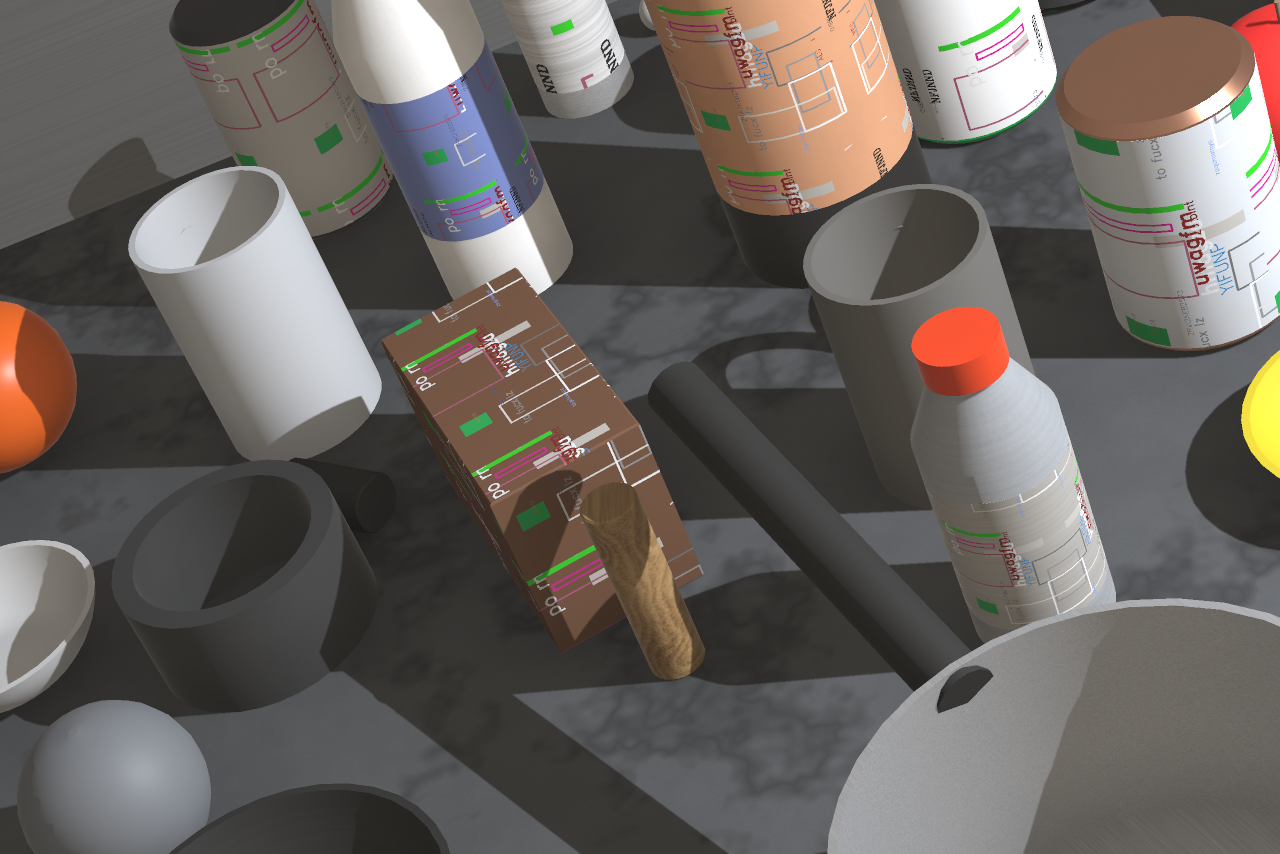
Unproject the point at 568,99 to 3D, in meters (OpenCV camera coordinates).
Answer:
(-0.034, -0.156, 1.358)

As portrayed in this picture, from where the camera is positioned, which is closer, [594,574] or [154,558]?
[594,574]

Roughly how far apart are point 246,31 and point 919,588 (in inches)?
17.17

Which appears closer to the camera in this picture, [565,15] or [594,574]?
[594,574]

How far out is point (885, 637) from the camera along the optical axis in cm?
89.1

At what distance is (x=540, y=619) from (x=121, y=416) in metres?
0.30

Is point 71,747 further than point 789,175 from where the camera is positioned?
No

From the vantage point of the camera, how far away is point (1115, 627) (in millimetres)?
874

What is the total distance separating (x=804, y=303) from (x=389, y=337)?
0.594 feet

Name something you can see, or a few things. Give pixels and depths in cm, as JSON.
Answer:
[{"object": "can", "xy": [1178, 179], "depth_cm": 103.6}, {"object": "mug", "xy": [256, 313], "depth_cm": 118.0}]

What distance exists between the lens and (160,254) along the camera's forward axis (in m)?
1.22

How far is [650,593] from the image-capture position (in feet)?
3.35

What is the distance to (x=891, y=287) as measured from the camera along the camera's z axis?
42.68 inches

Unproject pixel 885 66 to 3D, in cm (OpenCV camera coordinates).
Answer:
(10.1, -14.8, 116.6)

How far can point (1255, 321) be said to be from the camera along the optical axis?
1.08 metres

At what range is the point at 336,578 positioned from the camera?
43.66 inches

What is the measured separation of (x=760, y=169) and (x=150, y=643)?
0.31m

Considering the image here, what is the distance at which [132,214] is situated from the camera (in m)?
1.43
